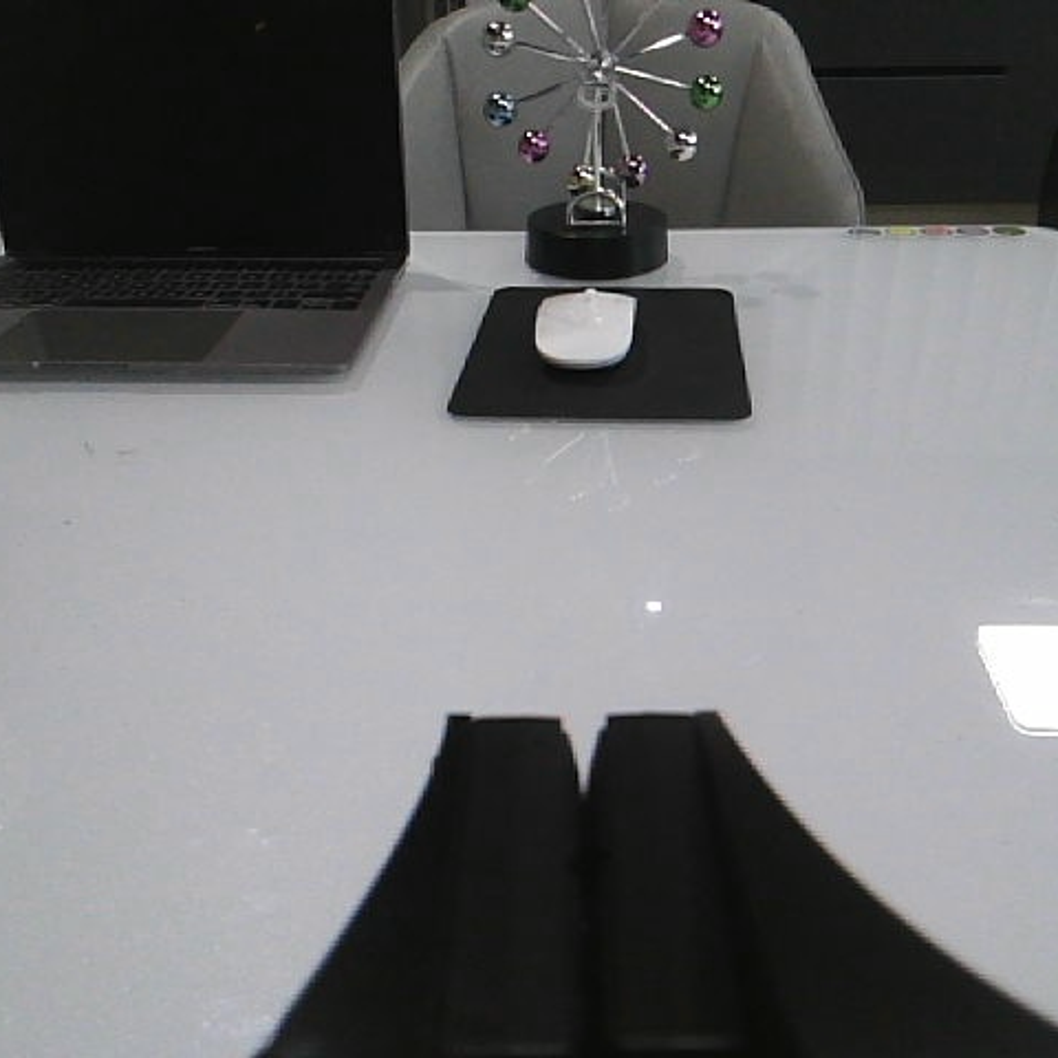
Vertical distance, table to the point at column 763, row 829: 179 mm.
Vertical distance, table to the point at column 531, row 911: 180 mm.
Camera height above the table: 250 mm.
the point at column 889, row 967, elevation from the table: 185 mm.
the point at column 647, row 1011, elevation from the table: 180 mm.
